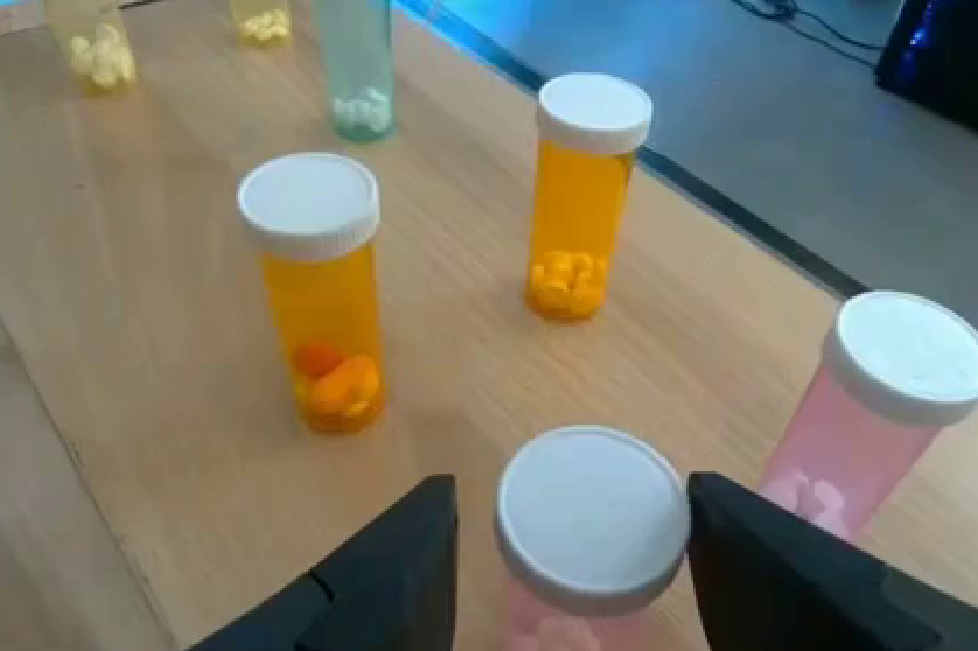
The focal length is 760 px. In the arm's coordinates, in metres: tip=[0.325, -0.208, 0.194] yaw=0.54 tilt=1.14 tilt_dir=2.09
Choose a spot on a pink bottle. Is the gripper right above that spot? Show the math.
Pink bottle: pixel (584, 619)
Where the gripper would land: (585, 502)
Error right in the picture ≈ -0.001 m
Error up in the picture ≈ -0.018 m
Picture right, in the arm's axes = (cos(yaw), sin(yaw)) = (cos(0.54), sin(0.54)) = (0.858, 0.514)
Picture up, in the arm's axes = (-sin(yaw), cos(yaw)) = (-0.514, 0.858)
Move = error right · picture right + error up · picture up = -0.001 · (0.858, 0.514) + (-0.018) · (-0.514, 0.858) = (0.008, -0.016) m
Target = tip + move = (0.325, -0.208) + (0.008, -0.016) = (0.333, -0.224) m
Distance to move = √(0.008² + (-0.016)²) = 0.018 m
Lined up (within 0.02 m)? 0.018 < 0.02, so yes
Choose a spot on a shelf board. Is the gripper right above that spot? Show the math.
Shelf board: pixel (101, 421)
Where the gripper would land: (585, 502)
Error right in the picture ≈ -0.107 m
Error up in the picture ≈ 0.053 m
Picture right, in the arm's axes = (cos(yaw), sin(yaw)) = (cos(0.54), sin(0.54)) = (0.858, 0.514)
Picture up, in the arm's axes = (-sin(yaw), cos(yaw)) = (-0.514, 0.858)
Move = error right · picture right + error up · picture up = -0.107 · (0.858, 0.514) + 0.053 · (-0.514, 0.858) = (-0.119, -0.010) m
Target = tip + move = (0.325, -0.208) + (-0.119, -0.010) = (0.206, -0.218) m
Distance to move = √((-0.119)² + (-0.010)²) = 0.119 m
Lined up (within 0.02 m)? 0.119 ≥ 0.02, so no
